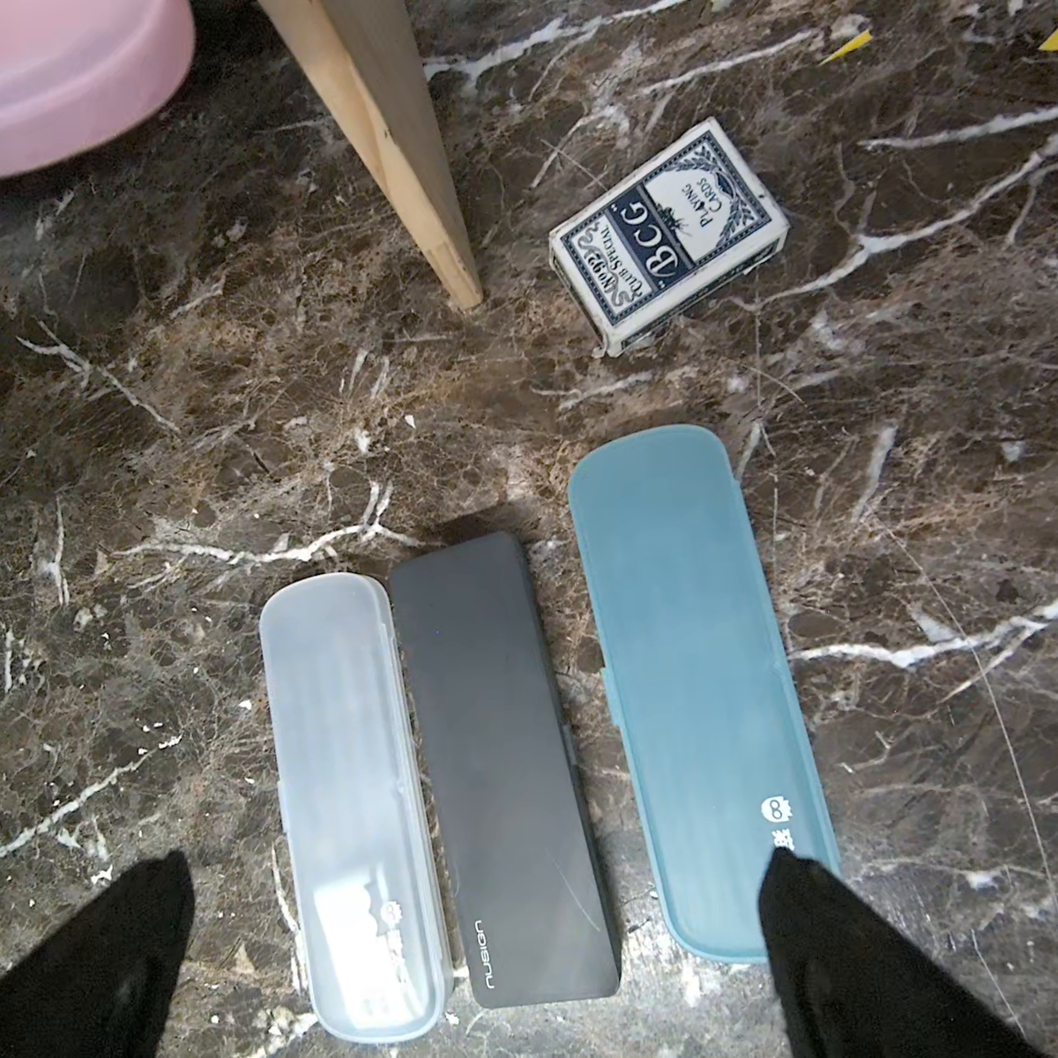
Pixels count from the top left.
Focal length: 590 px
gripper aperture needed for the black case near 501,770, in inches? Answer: About 2.8 inches
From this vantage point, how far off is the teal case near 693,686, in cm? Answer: About 26.4 centimetres
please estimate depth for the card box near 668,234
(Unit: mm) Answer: About 281 millimetres
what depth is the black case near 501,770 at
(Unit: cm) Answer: About 27.9 centimetres
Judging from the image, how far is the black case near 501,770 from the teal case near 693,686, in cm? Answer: About 9.5 centimetres
